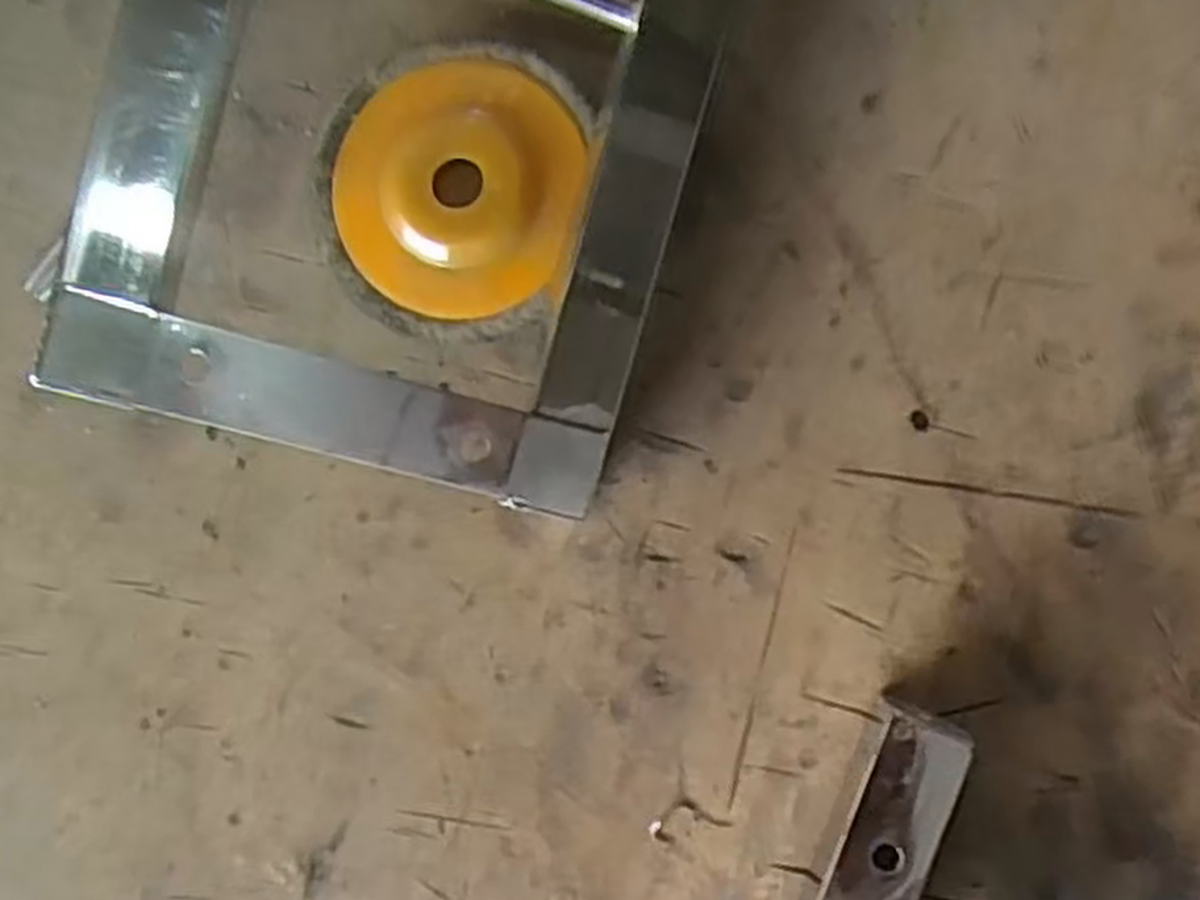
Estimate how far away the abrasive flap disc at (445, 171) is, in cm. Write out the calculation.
Edges: (464, 51), (464, 324)
Actual span ≈ 8.7 cm
Span in pixels = 324 - 51 = 273 px
Focal length ≈ 1040 px
Distance = focal length × actual span / span in pixels = 1040 × 8.7 / 273 = 33.1 cm
